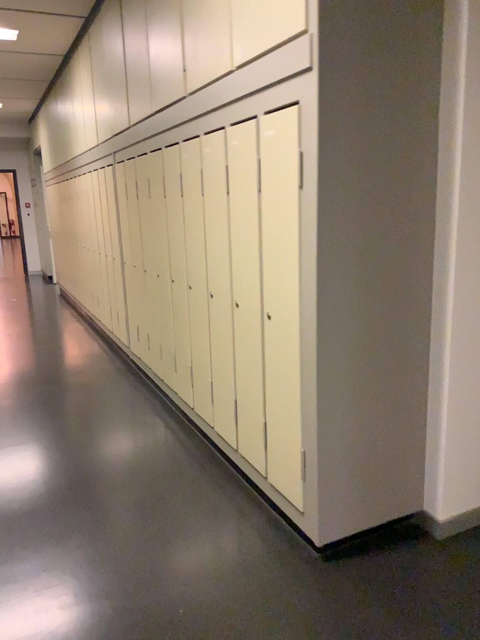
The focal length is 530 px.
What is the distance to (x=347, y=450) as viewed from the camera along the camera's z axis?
2.08m

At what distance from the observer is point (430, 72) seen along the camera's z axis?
1914mm

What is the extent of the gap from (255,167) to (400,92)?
0.61m

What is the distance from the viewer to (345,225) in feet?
6.20

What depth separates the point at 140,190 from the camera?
3859 mm

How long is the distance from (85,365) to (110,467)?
2.03 m

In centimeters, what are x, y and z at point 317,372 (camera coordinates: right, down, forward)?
(29, 22, 196)

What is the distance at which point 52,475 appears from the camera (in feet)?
9.41

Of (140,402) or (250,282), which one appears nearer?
(250,282)

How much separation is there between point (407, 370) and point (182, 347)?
1.58 metres

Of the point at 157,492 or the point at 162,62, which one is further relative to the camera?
the point at 162,62

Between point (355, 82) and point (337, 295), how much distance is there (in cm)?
74

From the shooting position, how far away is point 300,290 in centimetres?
200

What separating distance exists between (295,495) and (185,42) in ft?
7.43

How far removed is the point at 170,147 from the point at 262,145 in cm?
123

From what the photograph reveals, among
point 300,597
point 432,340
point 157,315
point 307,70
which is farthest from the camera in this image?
point 157,315

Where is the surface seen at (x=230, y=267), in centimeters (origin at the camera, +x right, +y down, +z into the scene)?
(-4, -22, 253)

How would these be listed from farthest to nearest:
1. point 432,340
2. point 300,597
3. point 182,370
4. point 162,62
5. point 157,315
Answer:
point 157,315
point 182,370
point 162,62
point 432,340
point 300,597

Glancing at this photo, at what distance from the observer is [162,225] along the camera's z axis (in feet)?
11.2

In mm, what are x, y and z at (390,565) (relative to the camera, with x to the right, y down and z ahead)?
(598, 998, 2098)

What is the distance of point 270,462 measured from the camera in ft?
7.79

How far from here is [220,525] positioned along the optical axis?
239cm

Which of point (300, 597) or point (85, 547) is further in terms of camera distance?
point (85, 547)
